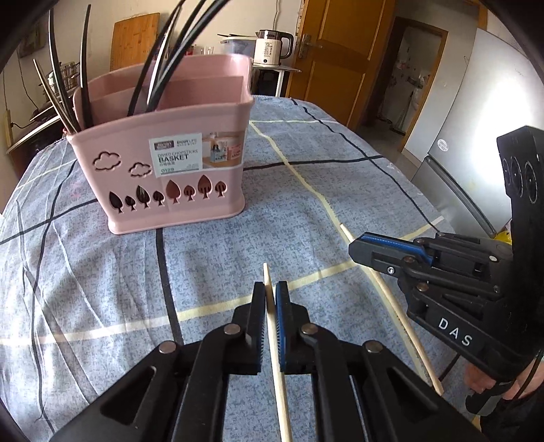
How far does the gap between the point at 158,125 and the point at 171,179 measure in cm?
4.9

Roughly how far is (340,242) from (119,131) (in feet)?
0.69

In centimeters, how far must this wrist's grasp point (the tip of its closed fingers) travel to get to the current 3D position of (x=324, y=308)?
5.5

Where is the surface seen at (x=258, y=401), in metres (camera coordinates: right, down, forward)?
(-0.007, 0.110, 0.106)

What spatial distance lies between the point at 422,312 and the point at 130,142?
203mm

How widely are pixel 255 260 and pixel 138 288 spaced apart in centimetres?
10.1

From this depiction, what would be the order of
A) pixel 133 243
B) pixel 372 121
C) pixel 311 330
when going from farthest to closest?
pixel 372 121
pixel 133 243
pixel 311 330

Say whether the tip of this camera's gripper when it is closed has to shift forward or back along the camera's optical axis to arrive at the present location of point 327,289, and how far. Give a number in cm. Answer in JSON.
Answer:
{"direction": "forward", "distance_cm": 3.2}

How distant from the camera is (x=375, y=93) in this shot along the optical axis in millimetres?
2248

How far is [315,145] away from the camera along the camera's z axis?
0.31m

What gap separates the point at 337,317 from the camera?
0.15m

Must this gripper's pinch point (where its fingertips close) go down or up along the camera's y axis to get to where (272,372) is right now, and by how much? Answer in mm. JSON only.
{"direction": "down", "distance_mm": 59}

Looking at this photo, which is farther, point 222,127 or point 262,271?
point 262,271

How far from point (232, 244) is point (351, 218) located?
13.1 centimetres

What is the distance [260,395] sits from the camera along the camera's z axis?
0.356 ft

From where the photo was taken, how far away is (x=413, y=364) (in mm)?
124

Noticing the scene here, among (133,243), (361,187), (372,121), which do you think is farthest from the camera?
(372,121)

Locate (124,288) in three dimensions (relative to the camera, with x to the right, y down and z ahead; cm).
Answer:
(-11.6, 4.4, 13.5)

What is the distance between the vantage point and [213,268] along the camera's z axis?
0.16 metres

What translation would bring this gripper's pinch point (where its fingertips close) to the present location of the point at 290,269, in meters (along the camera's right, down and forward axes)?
(0.018, -0.005, 0.041)

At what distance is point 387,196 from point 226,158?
22.2cm

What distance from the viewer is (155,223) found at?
0.578ft

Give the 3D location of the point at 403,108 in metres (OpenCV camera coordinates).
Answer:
(2.416, -2.252, 2.673)

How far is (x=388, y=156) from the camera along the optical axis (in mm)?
2070

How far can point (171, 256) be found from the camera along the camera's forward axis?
16.1 centimetres

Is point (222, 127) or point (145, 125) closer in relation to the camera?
point (145, 125)

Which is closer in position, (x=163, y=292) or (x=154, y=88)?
(x=154, y=88)
